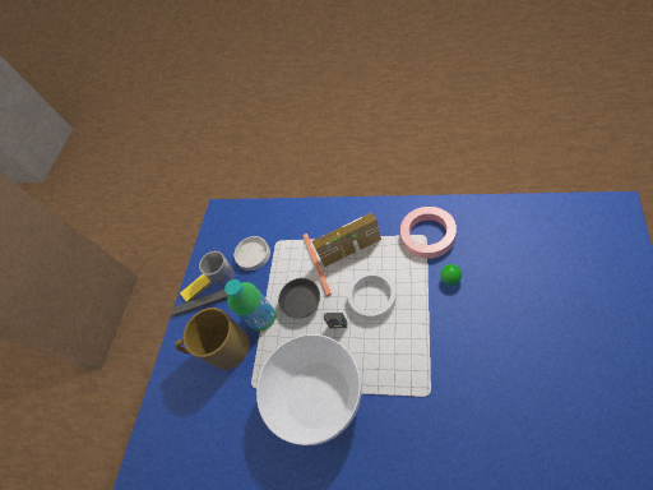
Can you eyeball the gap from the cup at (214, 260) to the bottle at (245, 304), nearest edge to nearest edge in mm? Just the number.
84

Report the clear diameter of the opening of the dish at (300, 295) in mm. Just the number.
83

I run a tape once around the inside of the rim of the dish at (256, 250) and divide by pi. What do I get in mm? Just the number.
76

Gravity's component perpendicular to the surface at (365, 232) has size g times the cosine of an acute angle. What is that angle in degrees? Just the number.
89

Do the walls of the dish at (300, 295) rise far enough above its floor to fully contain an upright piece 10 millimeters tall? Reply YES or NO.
YES

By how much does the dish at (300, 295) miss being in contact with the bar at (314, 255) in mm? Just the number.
13

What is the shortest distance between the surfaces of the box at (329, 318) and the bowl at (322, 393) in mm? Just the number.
39

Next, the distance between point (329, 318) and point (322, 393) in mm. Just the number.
135

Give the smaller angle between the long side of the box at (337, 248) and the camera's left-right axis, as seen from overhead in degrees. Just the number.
23

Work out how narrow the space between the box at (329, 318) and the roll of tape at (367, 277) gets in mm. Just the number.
23

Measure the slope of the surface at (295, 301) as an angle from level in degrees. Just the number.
0

